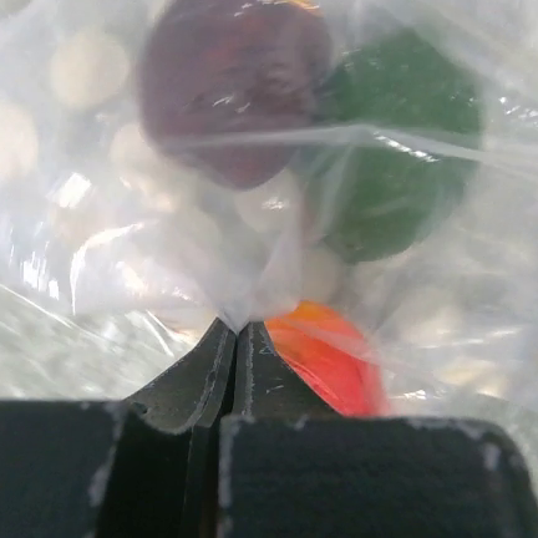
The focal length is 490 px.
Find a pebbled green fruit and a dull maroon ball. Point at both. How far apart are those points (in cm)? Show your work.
Pebbled green fruit: pixel (381, 198), depth ~ 22.0 cm
Dull maroon ball: pixel (234, 62), depth ~ 20.1 cm
Difference in the image plane ~ 8.5 cm
Depth difference = 22.0 - 20.1 = 1.9 cm
Straight-line distance = sqrt(difference in the image plane**2 + depth difference**2) = sqrt(8.5**2 + 1.9**2) = 8.7 cm
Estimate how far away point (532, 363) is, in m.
0.248
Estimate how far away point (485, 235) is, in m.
0.230
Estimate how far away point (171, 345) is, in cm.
26.9
